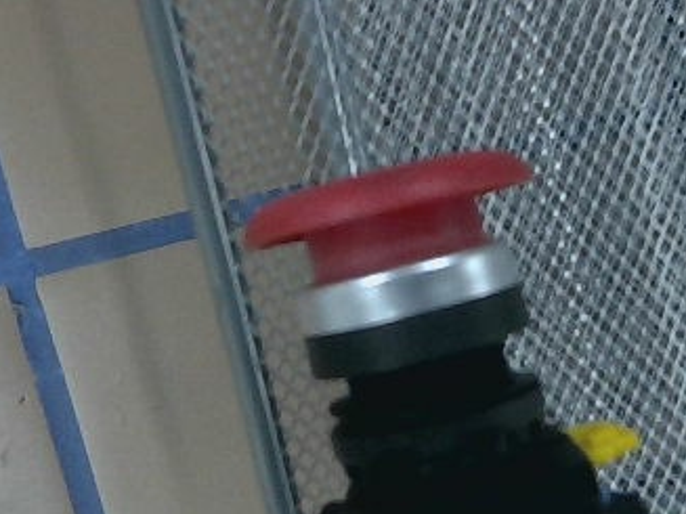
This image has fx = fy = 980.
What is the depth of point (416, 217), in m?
0.14
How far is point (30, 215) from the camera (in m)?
0.33
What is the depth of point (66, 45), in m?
0.32
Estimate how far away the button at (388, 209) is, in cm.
14.4
